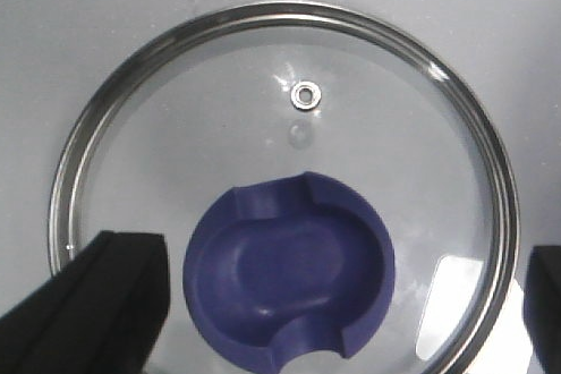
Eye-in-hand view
**Question:** What's the actual width across the knob at column 289, row 275?
**Answer:** 6.1 centimetres

